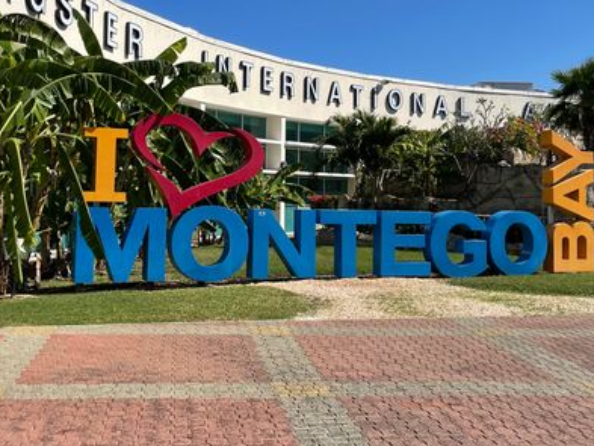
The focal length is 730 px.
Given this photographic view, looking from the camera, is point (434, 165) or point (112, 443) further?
point (434, 165)

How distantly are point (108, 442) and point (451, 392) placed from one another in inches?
151

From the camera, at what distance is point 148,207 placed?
1585cm

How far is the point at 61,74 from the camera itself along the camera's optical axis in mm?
14028

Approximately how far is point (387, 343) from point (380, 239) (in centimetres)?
749

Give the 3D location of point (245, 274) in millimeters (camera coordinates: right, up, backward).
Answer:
(-1293, -1264, -18484)

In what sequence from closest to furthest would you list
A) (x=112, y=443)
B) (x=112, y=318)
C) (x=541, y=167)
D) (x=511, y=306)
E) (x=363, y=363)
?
1. (x=112, y=443)
2. (x=363, y=363)
3. (x=112, y=318)
4. (x=511, y=306)
5. (x=541, y=167)

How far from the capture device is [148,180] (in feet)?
54.4

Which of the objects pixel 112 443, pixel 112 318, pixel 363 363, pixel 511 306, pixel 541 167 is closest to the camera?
pixel 112 443

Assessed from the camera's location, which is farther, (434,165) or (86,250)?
(434,165)

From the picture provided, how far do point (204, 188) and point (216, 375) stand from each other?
8.11 m

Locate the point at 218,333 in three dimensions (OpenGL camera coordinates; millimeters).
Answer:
(-1193, -1651, -11244)

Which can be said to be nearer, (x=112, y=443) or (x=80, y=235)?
(x=112, y=443)

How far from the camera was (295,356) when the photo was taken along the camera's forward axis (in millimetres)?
9938

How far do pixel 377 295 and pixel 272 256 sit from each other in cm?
803

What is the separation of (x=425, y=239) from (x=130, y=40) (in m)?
13.5

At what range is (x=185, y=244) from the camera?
624 inches

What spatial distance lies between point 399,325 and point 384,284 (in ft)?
16.2

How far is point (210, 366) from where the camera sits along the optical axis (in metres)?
9.21

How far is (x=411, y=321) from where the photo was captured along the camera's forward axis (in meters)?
12.8

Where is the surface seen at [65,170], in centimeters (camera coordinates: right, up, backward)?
(-475, 109, -1486)

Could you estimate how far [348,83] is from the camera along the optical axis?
41.3 m

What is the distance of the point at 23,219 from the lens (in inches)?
501
